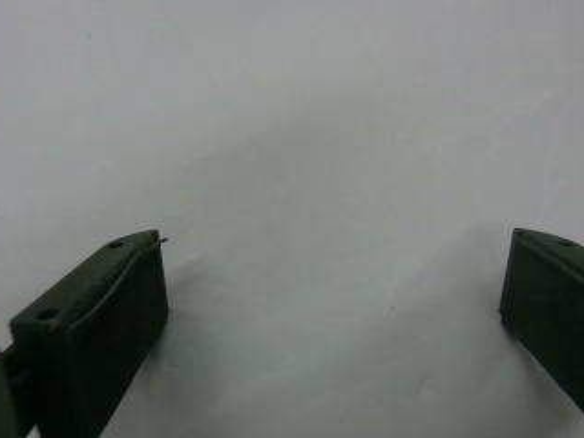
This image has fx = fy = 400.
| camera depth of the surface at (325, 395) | 0.09 metres. |
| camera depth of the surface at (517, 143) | 0.12 metres. |
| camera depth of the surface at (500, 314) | 0.10 metres. |
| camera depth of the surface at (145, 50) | 0.14 metres. |
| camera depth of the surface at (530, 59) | 0.14 metres. |
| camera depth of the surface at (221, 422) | 0.09 metres. |
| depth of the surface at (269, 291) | 0.10 metres. |
